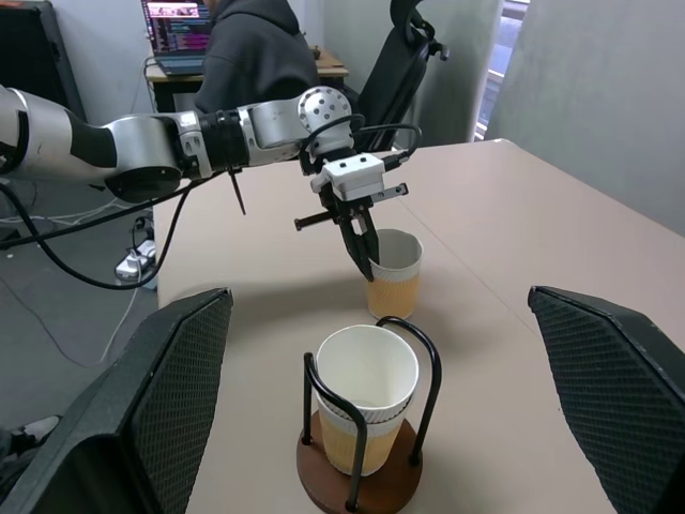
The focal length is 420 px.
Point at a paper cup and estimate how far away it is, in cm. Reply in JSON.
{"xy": [393, 289], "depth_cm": 44.4}
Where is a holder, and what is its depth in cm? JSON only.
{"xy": [393, 484], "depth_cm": 31.6}
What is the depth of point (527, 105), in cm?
106.4
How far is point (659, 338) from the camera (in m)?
0.071
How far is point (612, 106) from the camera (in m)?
0.865
